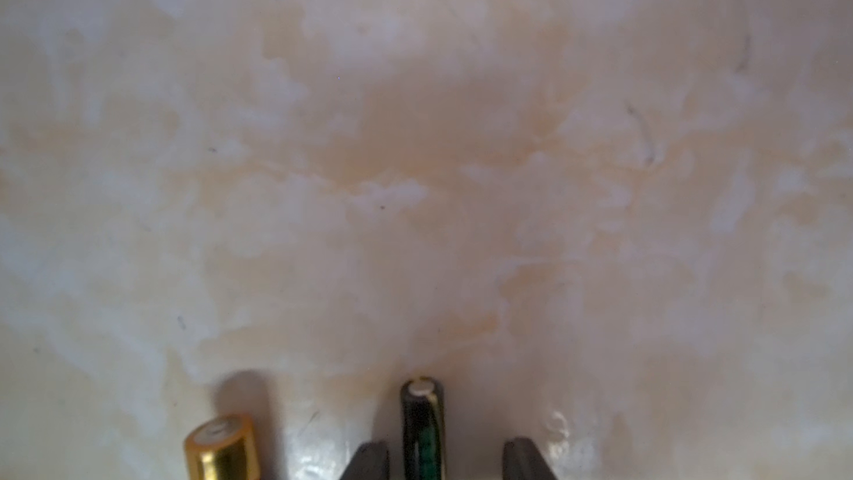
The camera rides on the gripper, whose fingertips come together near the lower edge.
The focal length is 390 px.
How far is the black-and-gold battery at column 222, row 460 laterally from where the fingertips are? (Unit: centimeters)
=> 4.8 cm to the left.
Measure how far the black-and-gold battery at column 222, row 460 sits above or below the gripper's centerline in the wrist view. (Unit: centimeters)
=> 1.2 cm up.
